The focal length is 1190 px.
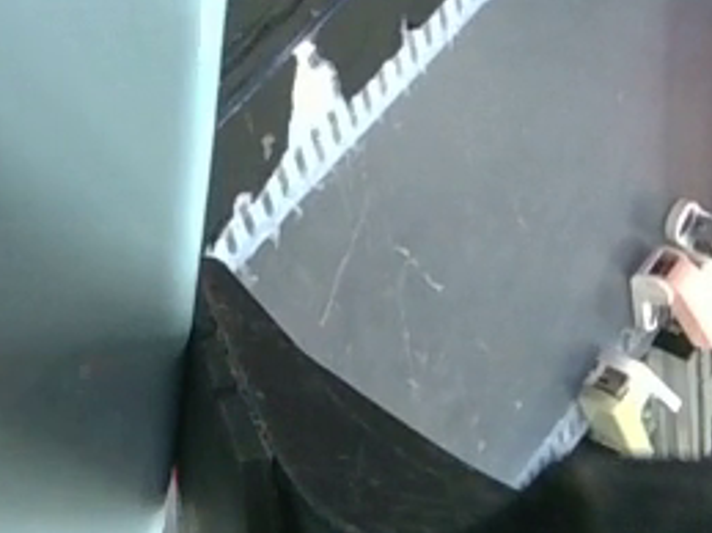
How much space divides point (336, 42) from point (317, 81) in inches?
0.66

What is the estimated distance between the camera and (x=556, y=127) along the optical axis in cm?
64.9

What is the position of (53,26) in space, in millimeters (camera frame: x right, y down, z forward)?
(-22, -18, 84)

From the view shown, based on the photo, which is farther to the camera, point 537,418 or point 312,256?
point 537,418

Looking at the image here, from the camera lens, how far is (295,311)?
51.7cm

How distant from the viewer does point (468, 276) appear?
0.63 metres

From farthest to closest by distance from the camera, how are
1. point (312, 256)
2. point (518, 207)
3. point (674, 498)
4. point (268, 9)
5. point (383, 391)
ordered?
point (518, 207)
point (383, 391)
point (312, 256)
point (268, 9)
point (674, 498)

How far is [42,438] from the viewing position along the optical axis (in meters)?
0.12

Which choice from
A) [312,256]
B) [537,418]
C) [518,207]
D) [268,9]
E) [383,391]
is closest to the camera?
[268,9]

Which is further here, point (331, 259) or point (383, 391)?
point (383, 391)

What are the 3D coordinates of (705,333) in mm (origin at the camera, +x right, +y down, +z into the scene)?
(208, 38, 815)

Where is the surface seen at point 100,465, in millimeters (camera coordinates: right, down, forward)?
(-27, 21, 125)

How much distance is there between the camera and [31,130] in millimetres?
91

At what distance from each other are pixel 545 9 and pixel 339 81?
0.527ft

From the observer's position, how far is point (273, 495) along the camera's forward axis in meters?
0.08

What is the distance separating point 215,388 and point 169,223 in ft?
0.05

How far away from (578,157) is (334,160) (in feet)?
0.74

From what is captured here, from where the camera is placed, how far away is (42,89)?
8.8cm

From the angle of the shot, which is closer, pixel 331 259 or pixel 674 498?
pixel 674 498

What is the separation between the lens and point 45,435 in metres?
0.12

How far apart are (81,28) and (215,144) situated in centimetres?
34.6

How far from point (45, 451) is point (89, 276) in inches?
1.04

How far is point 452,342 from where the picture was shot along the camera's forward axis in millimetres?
643
